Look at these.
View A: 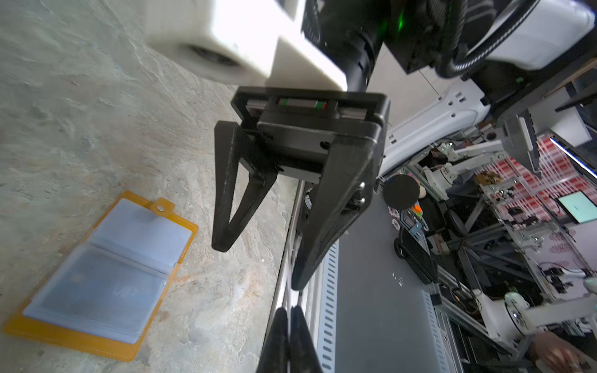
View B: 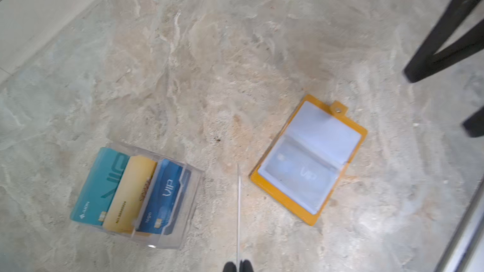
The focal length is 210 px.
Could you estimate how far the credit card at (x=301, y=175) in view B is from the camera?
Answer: Roughly 30.2 cm from the viewpoint.
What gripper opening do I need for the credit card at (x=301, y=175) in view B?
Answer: Maybe 6.8 cm.
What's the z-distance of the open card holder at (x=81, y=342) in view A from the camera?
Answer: The camera is 19.7 cm from the open card holder at (x=81, y=342) in view A.
